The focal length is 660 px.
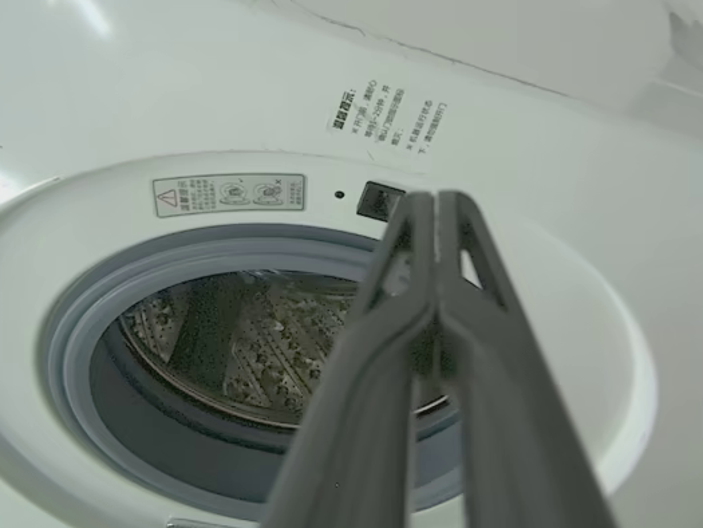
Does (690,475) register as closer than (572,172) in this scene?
No

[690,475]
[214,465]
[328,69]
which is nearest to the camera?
[328,69]

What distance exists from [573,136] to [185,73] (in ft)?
0.590

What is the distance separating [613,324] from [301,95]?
25.0 cm

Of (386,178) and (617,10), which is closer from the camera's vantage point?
(386,178)

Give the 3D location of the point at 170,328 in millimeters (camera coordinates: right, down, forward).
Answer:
(-186, 65, 725)

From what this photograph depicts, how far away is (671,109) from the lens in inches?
12.36

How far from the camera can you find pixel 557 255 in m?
0.371

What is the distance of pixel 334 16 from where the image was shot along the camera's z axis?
27.6 centimetres

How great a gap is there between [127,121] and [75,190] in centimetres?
7.3

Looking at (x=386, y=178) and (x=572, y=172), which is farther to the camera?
(x=386, y=178)

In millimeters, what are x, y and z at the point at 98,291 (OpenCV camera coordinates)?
(-152, 15, 422)

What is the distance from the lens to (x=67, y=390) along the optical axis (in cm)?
49.5

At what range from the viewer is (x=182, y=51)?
0.938 ft

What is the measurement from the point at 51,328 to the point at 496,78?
13.00 inches

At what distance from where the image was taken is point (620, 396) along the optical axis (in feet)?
1.539

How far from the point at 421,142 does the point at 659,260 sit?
0.153 metres

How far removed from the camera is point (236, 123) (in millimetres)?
308

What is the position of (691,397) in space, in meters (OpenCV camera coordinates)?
(0.228, 0.090, 0.433)

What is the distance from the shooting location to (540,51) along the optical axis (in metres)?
0.315

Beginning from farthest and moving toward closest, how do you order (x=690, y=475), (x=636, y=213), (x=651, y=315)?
(x=690, y=475) → (x=651, y=315) → (x=636, y=213)

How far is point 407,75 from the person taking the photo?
11.19 inches

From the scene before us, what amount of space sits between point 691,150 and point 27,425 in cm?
49.8
